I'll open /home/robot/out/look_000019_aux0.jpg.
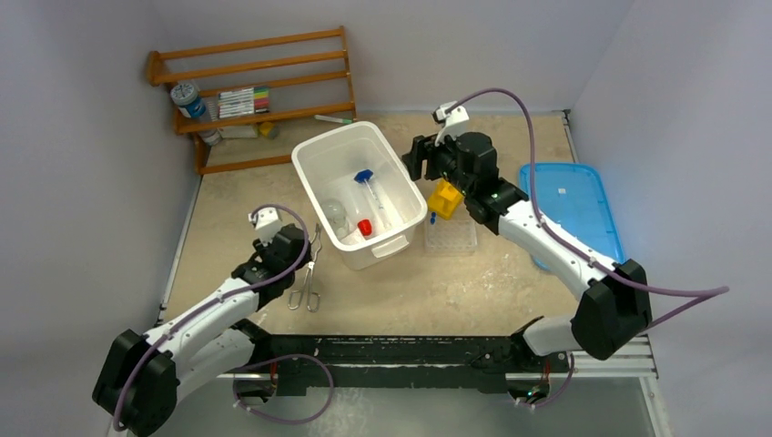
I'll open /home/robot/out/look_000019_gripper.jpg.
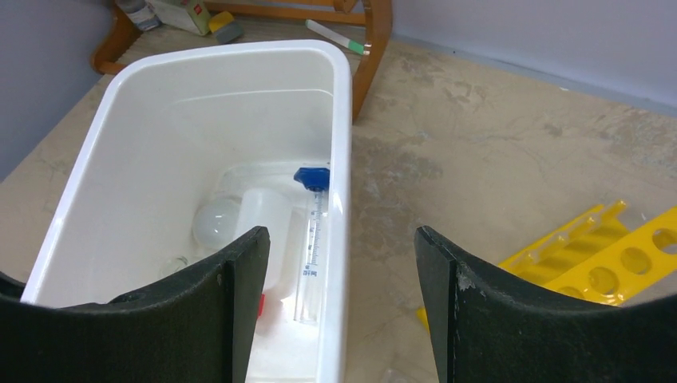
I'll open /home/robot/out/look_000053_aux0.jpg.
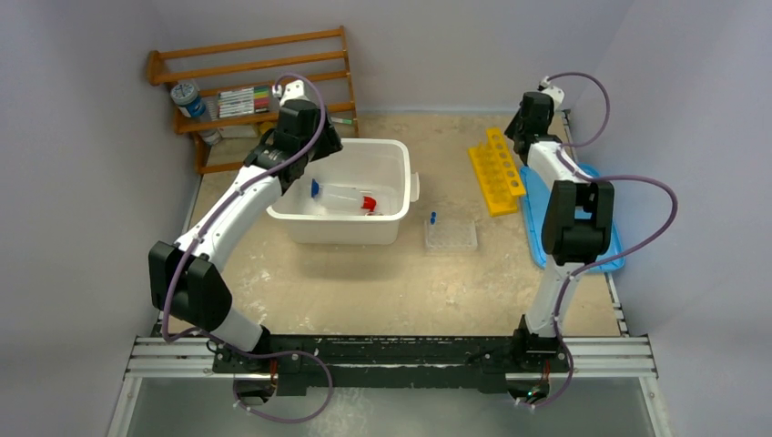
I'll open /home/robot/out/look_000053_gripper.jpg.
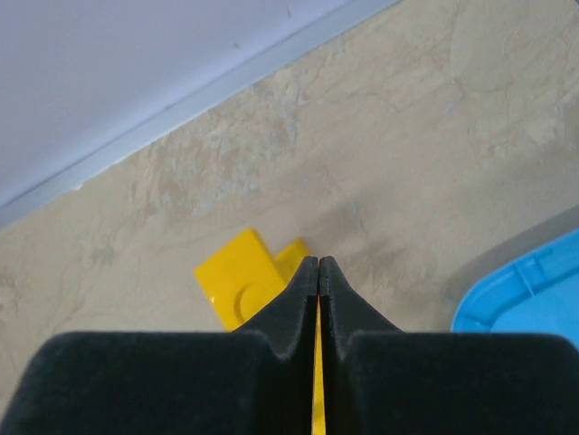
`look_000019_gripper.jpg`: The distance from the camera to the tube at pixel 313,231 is 39.6 cm.
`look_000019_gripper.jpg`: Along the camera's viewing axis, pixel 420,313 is 36.2 cm out.
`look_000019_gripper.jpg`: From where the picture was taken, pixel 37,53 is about 53.9 cm away.
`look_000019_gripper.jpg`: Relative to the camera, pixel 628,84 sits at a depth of 43.7 cm.
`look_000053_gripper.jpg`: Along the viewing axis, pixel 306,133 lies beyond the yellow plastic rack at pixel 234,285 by 10.1 cm.
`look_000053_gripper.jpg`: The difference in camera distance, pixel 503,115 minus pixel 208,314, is -4.3 cm.
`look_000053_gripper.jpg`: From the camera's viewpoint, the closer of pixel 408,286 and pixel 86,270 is pixel 408,286.
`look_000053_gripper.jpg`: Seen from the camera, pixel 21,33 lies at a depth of 24.7 cm.
